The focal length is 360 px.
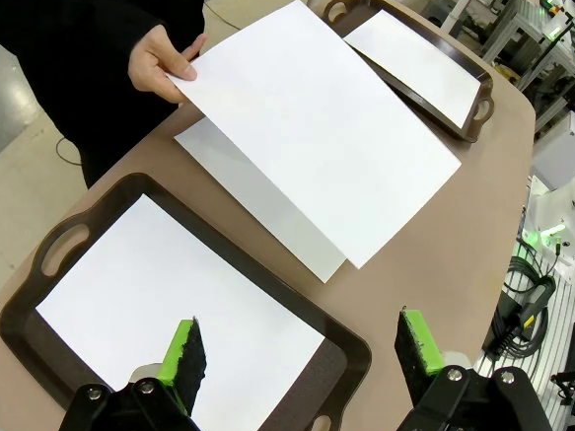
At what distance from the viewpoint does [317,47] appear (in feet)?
1.30

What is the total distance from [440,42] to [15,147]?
172.7 centimetres

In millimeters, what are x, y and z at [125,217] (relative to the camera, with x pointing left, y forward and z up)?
(205, 422, -3)

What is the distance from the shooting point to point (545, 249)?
73.8 centimetres

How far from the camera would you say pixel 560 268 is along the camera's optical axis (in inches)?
29.31

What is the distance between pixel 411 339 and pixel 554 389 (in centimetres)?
86.9

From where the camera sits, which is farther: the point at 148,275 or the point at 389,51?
the point at 389,51

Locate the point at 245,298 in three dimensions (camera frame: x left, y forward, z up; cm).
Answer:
(5.1, 42.1, -10.0)

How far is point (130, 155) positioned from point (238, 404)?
354 millimetres

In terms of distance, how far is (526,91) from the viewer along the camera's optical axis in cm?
194.3

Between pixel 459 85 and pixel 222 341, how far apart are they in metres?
0.70

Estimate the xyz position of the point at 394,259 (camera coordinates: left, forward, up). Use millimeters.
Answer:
(-153, 495, -64)

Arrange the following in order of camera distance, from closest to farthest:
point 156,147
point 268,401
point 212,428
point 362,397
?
point 212,428 → point 268,401 → point 362,397 → point 156,147

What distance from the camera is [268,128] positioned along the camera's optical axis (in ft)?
1.20

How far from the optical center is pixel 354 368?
0.41m

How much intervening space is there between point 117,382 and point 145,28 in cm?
39.8

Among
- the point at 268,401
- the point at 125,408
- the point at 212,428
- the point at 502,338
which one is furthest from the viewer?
the point at 502,338

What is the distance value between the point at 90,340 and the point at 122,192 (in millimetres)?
189

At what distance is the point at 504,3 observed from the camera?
251.0cm

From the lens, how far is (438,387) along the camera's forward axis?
0.280 ft

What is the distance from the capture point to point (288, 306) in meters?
0.43

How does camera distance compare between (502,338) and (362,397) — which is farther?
(502,338)

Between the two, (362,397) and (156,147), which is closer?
(362,397)
